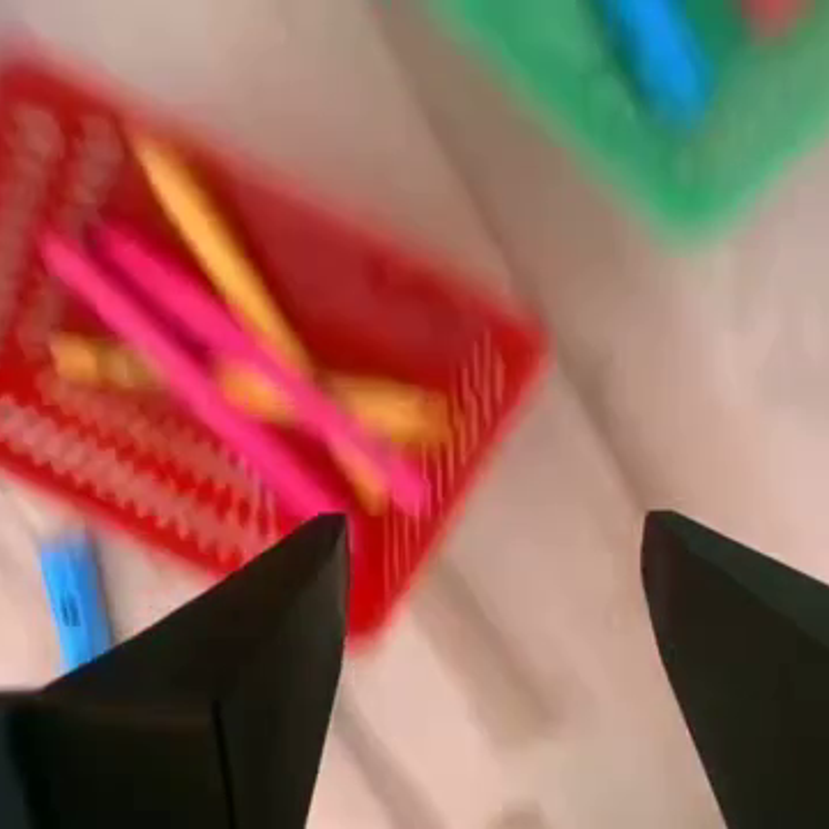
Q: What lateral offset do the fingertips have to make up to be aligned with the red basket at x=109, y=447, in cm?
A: left by 11.6
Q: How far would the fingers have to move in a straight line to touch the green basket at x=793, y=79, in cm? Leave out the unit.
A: 17.1
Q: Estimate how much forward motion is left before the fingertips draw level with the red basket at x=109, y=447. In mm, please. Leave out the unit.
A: 127
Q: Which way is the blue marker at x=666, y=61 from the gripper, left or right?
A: right
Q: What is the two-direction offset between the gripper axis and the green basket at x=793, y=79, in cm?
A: right by 8.8, then up by 7.4
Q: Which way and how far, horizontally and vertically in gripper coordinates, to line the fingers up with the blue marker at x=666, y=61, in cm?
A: right by 5.1, then up by 7.8
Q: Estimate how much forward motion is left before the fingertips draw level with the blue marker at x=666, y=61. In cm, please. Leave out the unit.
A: 12.1
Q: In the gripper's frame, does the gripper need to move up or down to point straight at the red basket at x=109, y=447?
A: down
